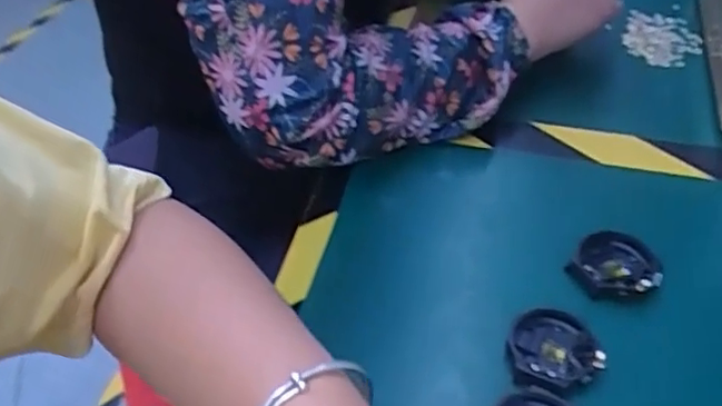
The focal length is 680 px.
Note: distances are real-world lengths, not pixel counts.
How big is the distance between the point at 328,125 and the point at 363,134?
2.9cm

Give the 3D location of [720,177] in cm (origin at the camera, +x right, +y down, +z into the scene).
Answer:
(25.7, -1.8, 48.6)

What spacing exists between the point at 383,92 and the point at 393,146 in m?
0.046

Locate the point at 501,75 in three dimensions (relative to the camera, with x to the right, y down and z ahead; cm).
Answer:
(10.3, -9.4, 49.8)

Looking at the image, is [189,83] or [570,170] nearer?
[570,170]

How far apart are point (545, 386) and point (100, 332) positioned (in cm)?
22.7

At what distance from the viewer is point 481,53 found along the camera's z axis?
49.8 cm

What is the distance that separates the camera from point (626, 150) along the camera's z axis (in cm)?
51.1

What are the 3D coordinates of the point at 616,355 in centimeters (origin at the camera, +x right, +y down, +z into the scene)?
(14.2, 8.5, 37.7)

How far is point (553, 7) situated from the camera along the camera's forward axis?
1.896 ft

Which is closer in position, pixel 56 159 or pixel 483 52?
pixel 56 159

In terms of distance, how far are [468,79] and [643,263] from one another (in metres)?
0.181

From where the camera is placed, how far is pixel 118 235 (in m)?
0.310

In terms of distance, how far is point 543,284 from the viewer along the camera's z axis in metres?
0.412

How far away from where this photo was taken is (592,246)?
43.4 cm

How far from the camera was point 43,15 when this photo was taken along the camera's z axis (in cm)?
218.8

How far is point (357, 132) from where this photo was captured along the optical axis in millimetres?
463

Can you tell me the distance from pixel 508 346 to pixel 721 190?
0.218 meters

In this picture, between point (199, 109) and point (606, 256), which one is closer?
point (606, 256)

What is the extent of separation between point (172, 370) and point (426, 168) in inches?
10.32

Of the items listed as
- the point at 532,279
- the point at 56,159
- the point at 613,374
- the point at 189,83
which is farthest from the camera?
the point at 189,83

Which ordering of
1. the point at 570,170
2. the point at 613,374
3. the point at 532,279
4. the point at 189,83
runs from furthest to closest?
the point at 189,83 → the point at 570,170 → the point at 532,279 → the point at 613,374

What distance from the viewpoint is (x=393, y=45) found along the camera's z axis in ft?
1.600
